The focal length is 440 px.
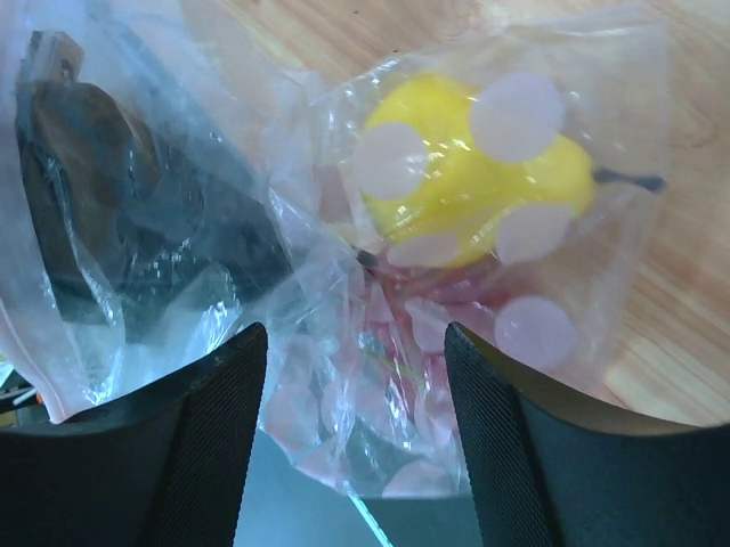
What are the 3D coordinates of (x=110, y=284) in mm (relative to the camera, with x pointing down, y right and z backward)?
(4, -73, -128)

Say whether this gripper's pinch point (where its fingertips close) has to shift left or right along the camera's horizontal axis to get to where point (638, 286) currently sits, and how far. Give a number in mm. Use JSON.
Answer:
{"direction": "right", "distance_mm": 110}

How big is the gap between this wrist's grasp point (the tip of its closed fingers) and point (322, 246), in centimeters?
3.9

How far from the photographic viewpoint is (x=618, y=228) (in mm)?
174

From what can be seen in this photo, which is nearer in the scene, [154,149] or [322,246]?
[154,149]

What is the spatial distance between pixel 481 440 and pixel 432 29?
0.659 ft

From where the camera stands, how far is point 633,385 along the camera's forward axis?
0.179 metres

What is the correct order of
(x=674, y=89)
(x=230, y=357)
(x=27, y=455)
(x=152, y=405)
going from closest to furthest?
(x=27, y=455) < (x=152, y=405) < (x=230, y=357) < (x=674, y=89)

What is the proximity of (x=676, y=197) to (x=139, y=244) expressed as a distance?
18.4cm

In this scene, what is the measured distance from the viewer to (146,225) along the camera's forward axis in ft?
0.436

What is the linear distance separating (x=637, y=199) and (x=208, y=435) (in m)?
0.170

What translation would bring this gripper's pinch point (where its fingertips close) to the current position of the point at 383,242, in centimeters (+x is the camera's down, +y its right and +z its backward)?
(-3.1, 1.0, -1.6)

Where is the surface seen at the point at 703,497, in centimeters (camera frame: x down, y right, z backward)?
(2.1, 3.2, -4.0)

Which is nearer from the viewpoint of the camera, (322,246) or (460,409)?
(460,409)

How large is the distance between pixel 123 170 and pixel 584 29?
0.575 ft

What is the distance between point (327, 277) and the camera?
17.1 centimetres

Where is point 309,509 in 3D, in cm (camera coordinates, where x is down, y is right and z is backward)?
(20.2, -4.3, -37.1)

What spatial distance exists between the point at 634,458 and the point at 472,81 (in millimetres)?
197

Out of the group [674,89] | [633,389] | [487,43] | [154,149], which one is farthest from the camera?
[487,43]

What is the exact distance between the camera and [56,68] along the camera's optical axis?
0.119 metres

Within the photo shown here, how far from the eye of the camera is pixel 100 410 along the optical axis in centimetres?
7.2

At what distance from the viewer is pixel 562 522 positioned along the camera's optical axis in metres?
0.066

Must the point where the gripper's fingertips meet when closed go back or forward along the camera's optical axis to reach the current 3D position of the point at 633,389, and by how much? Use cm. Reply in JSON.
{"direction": "forward", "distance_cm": 3.0}

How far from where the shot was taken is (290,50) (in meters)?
0.303

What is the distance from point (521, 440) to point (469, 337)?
1.86 inches

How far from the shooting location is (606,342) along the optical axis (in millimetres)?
184
